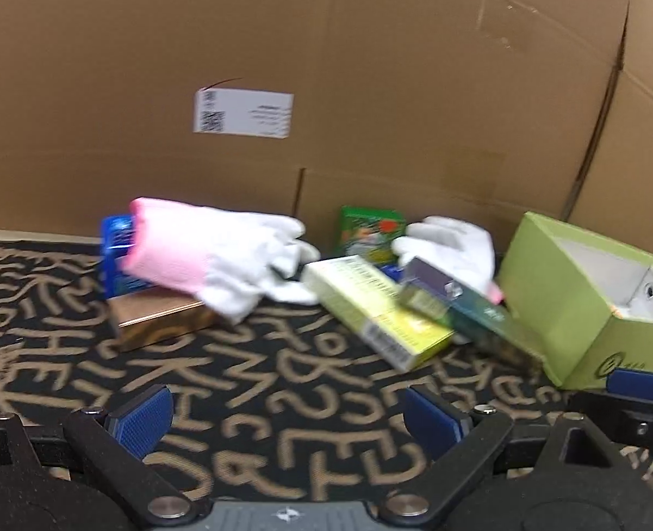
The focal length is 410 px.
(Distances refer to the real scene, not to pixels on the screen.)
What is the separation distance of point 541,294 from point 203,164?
330mm

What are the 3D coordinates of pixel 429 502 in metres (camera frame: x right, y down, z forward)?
(0.018, 0.039, 0.057)

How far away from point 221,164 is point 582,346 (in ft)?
1.12

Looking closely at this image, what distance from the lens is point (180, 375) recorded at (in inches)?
9.07

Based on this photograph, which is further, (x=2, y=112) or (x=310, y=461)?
(x=2, y=112)

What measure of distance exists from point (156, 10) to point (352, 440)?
1.125 ft

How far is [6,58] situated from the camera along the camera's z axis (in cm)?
23.6

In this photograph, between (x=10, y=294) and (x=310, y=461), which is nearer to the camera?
(x=310, y=461)

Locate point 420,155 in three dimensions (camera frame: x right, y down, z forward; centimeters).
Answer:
(9.0, -10.4, 36.8)

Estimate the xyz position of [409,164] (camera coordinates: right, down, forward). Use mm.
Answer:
(79, -96, 370)

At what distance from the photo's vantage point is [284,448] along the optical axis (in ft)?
0.67

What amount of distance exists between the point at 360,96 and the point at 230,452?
292mm

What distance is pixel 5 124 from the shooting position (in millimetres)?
267

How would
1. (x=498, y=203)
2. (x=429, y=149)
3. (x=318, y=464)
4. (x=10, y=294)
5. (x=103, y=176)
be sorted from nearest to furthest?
(x=318, y=464) < (x=10, y=294) < (x=103, y=176) < (x=429, y=149) < (x=498, y=203)

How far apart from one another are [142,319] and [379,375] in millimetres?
164

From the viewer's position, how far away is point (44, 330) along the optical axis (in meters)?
0.23

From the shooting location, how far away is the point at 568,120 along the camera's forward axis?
369 millimetres

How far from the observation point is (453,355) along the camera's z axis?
0.31 m

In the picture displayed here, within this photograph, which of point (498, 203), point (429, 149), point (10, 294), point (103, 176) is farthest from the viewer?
point (498, 203)

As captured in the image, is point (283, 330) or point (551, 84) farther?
point (551, 84)

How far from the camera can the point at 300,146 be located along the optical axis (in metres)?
0.34

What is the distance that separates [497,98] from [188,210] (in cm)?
30.4

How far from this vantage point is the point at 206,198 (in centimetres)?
35.1
